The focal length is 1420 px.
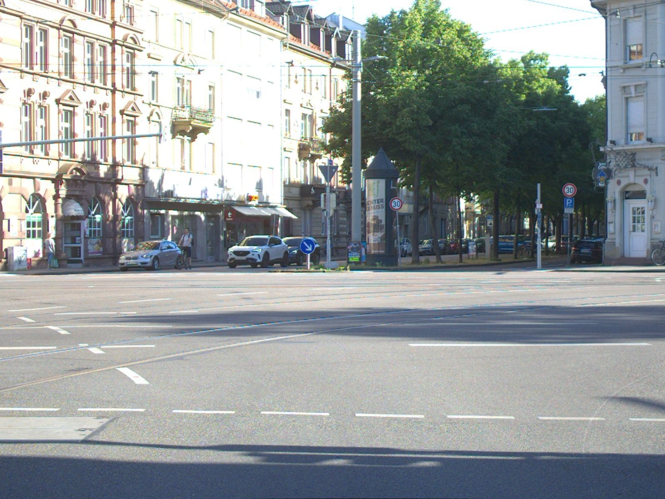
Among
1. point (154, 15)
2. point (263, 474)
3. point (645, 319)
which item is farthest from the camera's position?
point (154, 15)

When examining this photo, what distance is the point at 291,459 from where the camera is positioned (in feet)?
29.1

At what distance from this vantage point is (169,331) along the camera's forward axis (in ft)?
61.9

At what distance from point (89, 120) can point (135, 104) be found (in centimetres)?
497

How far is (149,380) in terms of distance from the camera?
1303 centimetres

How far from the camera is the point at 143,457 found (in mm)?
8917

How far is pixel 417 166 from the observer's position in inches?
2942

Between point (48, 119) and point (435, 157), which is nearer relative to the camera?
point (48, 119)

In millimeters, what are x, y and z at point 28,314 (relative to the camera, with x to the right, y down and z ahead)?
(-4866, 1033, 22905)

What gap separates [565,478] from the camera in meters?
8.50

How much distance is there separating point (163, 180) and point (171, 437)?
224ft

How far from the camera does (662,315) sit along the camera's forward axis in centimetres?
2223

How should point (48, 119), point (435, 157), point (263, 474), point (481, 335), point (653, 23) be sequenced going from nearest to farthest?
1. point (263, 474)
2. point (481, 335)
3. point (653, 23)
4. point (48, 119)
5. point (435, 157)

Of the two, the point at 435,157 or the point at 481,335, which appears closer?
the point at 481,335

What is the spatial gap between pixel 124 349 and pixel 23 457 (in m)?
7.59

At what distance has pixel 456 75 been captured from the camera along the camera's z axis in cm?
6967

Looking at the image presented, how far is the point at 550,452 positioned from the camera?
9396 mm

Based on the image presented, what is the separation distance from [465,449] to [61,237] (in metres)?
57.0

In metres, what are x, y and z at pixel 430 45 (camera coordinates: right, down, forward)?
(4.67, -9.67, 67.73)

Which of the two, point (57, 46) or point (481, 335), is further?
point (57, 46)

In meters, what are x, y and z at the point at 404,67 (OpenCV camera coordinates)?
(3.40, -8.57, 67.44)

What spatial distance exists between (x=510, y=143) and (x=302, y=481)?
69.0 metres

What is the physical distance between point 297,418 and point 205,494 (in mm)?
3053
